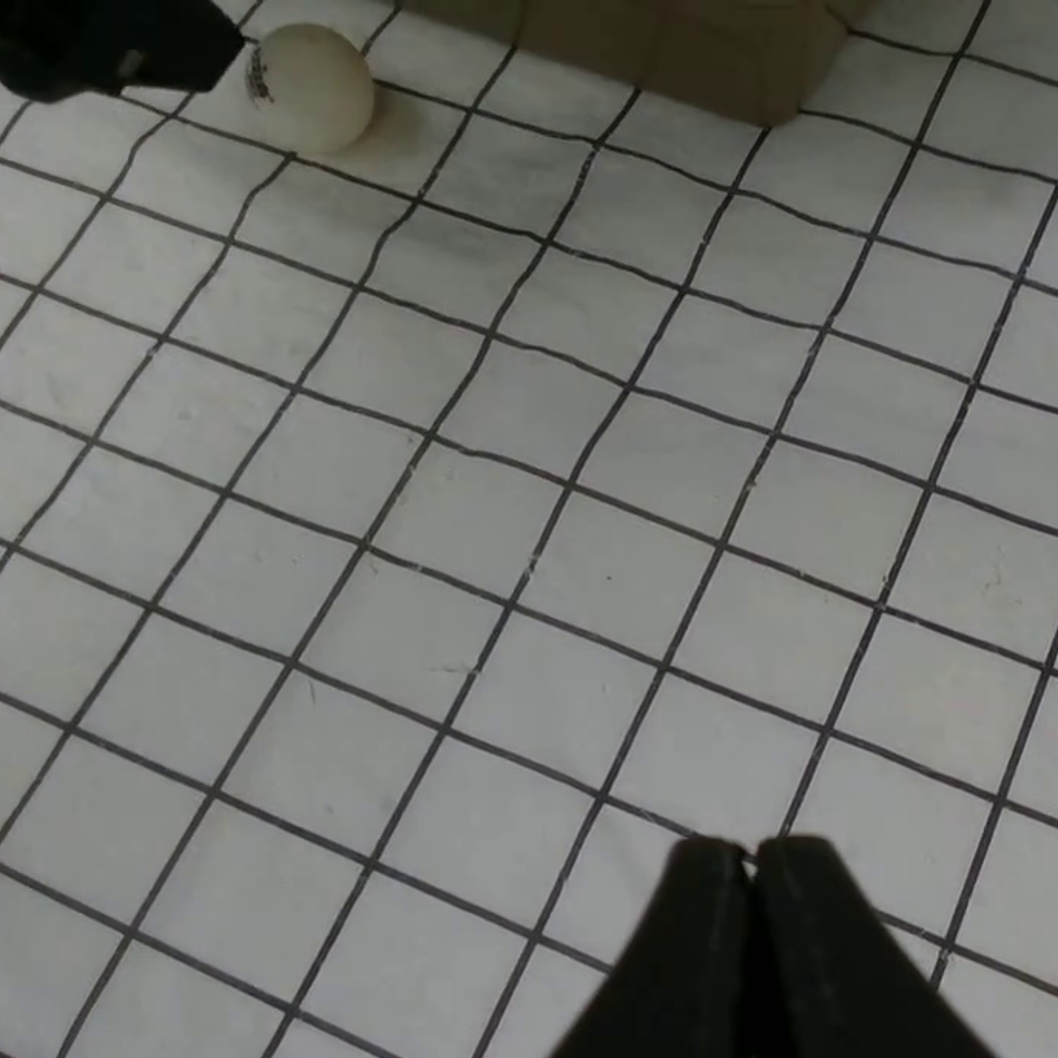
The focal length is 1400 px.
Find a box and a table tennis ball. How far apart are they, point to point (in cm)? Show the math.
Box: pixel (731, 56), depth ≈ 43.3 cm
Table tennis ball: pixel (307, 79), depth ≈ 44.5 cm
Gap across the image ≈ 13.4 cm
Depth gap = 44.5 − 43.3 = 1.2 cm
Straight-line distance = √(gap across the image² + depth gap²) = √(13.4² + 1.2²) = 13.5 cm
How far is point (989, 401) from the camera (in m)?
0.416
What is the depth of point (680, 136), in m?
0.466
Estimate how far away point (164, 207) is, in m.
0.465
